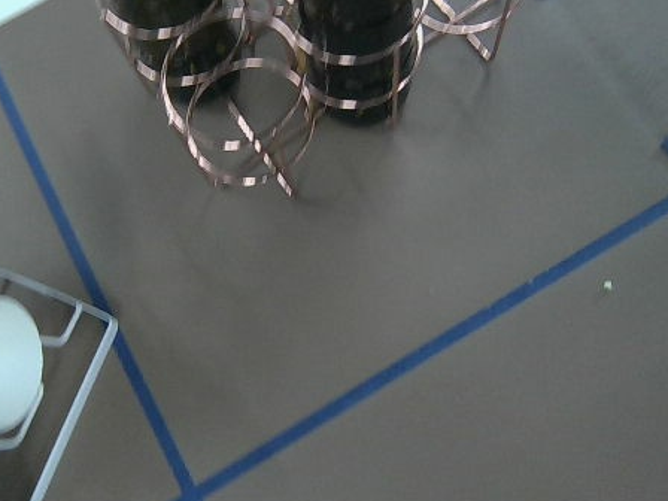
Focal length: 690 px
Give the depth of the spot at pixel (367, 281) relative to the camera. 52 cm
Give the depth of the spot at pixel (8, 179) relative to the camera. 56 cm
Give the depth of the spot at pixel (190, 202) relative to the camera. 55 cm
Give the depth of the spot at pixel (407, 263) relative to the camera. 52 cm
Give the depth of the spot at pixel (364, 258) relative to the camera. 52 cm
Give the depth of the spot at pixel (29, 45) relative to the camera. 59 cm
